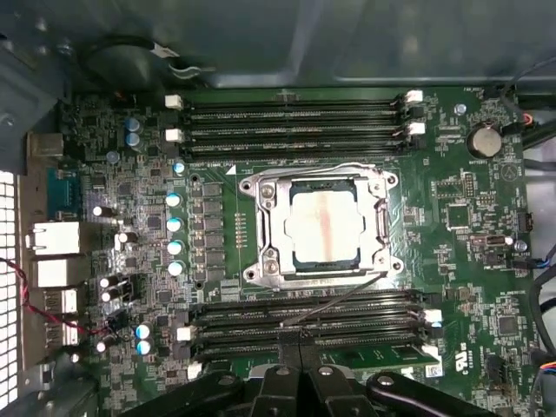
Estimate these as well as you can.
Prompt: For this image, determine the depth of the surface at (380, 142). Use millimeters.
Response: 225mm

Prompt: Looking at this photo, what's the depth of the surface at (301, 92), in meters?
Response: 0.223m

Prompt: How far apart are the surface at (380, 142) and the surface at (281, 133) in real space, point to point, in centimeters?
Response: 6.5cm

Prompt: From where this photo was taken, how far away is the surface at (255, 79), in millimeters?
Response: 217mm

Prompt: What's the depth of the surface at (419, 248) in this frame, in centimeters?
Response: 22.5cm

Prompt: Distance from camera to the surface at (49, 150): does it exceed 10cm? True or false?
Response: True

